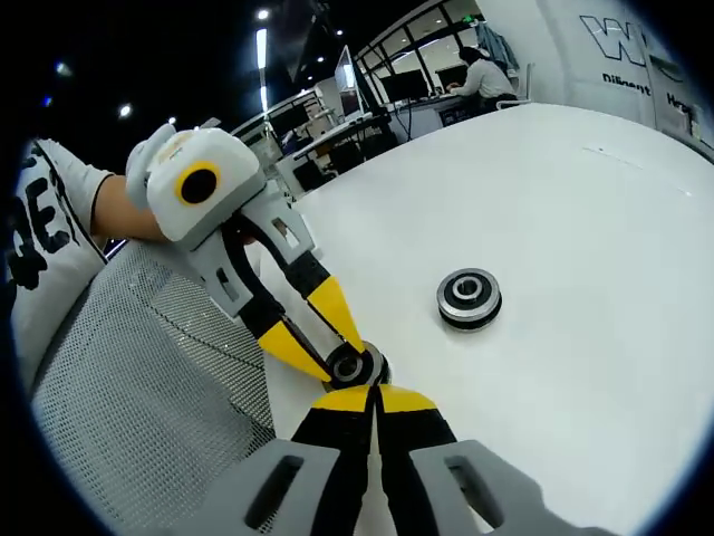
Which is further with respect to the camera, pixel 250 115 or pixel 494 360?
pixel 250 115

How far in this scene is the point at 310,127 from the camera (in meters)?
3.31

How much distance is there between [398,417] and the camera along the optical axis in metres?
0.07

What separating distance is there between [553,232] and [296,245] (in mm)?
211

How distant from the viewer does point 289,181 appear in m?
3.22

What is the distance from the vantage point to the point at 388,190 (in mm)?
363

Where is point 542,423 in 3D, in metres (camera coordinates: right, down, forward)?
(0.088, 0.075, 0.076)

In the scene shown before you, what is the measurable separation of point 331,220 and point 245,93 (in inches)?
181.14

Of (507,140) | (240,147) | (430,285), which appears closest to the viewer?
(240,147)

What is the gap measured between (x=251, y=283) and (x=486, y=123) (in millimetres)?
701

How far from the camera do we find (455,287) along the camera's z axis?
14.3cm

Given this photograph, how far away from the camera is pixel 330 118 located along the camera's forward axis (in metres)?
3.32

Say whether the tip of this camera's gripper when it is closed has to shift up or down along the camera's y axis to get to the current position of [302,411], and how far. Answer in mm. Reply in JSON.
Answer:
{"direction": "down", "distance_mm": 35}

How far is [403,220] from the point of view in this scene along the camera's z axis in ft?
0.89

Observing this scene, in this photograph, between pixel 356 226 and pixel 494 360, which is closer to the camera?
pixel 494 360

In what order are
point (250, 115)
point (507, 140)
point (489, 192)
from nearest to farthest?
point (489, 192)
point (507, 140)
point (250, 115)

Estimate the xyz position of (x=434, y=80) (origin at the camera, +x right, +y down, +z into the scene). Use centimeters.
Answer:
(101.1, -292.4, 257.2)

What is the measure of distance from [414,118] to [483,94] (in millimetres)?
711

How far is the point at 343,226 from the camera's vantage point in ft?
1.08

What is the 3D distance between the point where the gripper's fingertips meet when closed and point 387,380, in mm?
11

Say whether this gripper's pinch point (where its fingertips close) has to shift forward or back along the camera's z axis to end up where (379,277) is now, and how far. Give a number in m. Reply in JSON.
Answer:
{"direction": "forward", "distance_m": 0.089}

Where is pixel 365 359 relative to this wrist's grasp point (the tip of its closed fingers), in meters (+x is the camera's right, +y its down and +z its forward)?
(-0.005, -0.012, 0.008)

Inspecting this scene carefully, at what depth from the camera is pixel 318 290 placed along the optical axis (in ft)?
0.44

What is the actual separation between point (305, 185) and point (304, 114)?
3.693 feet

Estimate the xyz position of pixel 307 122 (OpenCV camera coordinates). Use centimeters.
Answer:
(-89.5, -225.9, 290.2)

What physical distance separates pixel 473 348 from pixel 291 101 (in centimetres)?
515.1

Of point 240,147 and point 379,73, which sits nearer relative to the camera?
point 240,147
